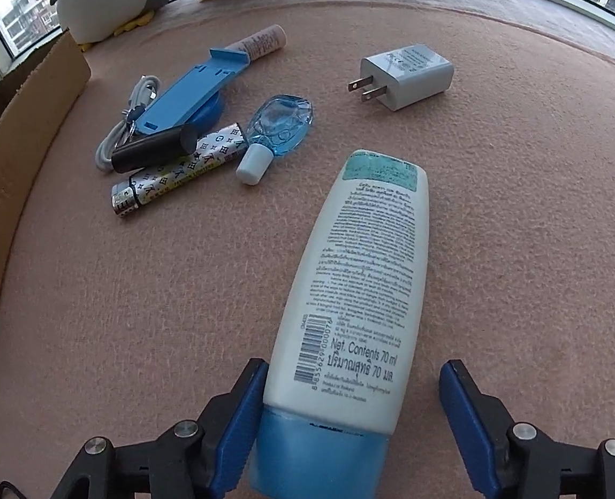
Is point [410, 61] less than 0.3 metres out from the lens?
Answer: Yes.
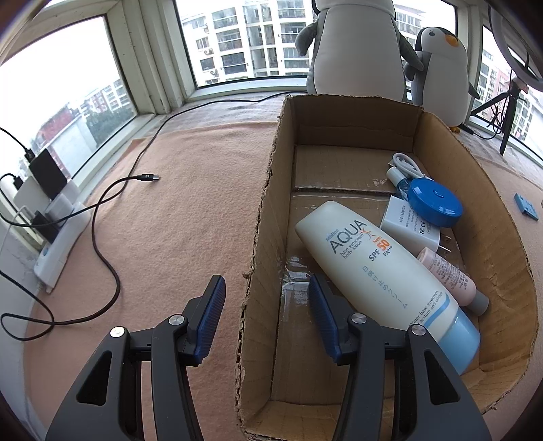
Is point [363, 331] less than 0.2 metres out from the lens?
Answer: Yes.
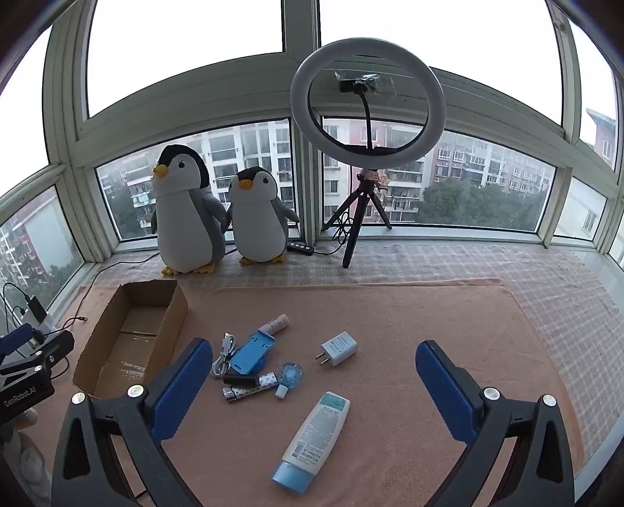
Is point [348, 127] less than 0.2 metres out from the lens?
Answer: No.
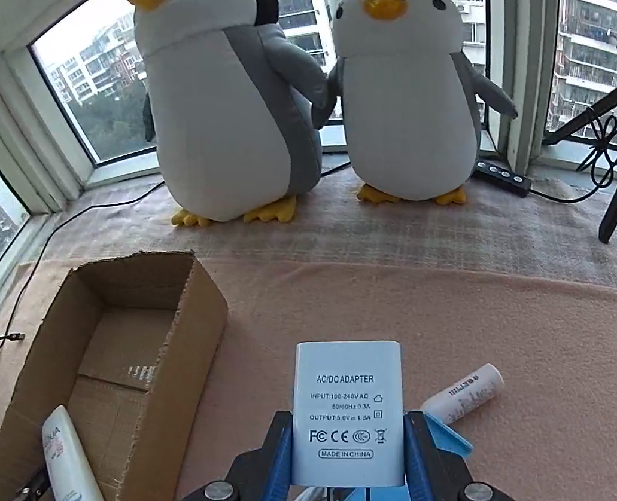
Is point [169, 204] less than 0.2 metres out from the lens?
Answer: No.
